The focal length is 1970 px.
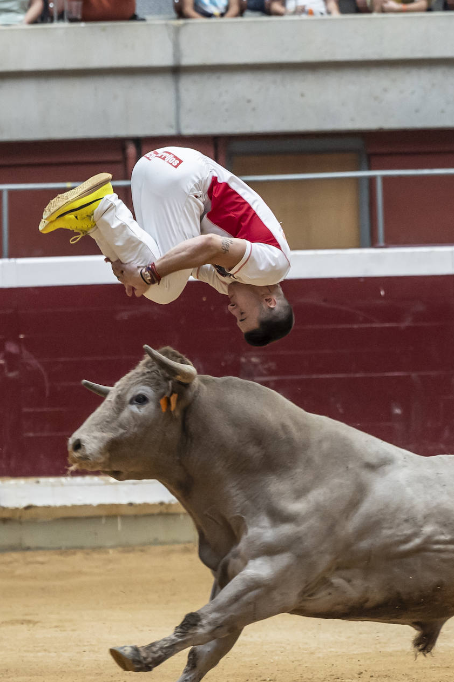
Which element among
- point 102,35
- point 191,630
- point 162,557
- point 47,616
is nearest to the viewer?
point 191,630

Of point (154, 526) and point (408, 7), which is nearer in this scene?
point (154, 526)

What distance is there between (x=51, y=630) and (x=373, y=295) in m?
5.68

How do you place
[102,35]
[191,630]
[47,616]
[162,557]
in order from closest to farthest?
[191,630] → [47,616] → [162,557] → [102,35]

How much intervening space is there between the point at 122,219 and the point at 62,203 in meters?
0.33

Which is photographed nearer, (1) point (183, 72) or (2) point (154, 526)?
(2) point (154, 526)

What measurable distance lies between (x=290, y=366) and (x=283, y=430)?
29.2 ft

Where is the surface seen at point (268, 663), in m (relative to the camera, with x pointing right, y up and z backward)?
(0.20, -1.58, -9.64)

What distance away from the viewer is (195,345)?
16079 millimetres

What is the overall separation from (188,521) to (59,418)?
1341 millimetres

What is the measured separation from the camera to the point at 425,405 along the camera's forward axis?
1610 centimetres

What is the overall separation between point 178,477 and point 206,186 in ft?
4.61

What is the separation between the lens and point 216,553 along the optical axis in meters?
7.25

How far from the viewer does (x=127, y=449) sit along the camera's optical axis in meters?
7.01

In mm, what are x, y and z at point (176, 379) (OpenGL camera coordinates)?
(-179, -138, -7032)

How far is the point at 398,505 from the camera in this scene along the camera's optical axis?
7.18 m

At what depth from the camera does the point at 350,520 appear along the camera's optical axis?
7091 millimetres

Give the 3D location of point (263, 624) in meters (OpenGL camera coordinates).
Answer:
(0.22, -1.71, -11.85)

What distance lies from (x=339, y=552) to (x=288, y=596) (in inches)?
13.4

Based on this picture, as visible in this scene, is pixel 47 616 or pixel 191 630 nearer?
pixel 191 630

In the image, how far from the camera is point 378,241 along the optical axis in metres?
17.3

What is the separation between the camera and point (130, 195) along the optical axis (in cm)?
1816

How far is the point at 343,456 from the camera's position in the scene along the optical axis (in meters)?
7.24
